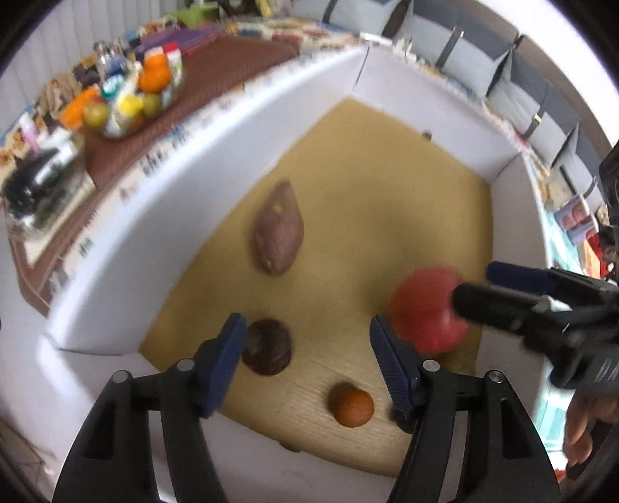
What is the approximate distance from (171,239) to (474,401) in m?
0.180

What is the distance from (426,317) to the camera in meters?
0.126

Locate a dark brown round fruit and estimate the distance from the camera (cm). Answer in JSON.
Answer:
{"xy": [268, 347], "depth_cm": 15.6}

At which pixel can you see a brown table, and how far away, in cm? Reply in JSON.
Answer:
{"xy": [232, 66], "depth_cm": 46.7}

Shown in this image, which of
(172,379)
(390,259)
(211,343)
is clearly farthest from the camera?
(390,259)

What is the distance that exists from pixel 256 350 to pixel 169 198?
0.114 meters

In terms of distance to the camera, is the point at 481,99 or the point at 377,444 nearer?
the point at 377,444

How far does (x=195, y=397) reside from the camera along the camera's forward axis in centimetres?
6.1

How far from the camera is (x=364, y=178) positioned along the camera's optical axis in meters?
0.256

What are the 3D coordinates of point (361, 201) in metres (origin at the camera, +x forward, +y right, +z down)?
(0.243, 0.058, -0.057)

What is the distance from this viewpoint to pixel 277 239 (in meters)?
0.172

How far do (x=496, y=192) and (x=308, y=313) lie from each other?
36.0cm

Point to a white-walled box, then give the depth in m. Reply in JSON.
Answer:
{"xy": [252, 128], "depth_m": 0.155}

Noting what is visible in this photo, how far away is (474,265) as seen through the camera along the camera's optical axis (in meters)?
0.242

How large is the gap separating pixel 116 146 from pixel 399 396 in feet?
1.749

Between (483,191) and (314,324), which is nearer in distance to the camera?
(314,324)

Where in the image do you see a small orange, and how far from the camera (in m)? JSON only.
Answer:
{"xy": [351, 404], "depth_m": 0.146}

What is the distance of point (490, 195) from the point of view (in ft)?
1.008

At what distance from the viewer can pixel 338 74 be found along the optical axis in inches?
9.16

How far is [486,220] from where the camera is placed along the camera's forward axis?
0.280 m

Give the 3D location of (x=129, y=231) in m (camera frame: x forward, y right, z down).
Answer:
(0.096, -0.090, -0.012)

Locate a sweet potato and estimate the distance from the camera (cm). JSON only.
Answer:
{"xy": [277, 229], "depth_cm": 17.3}
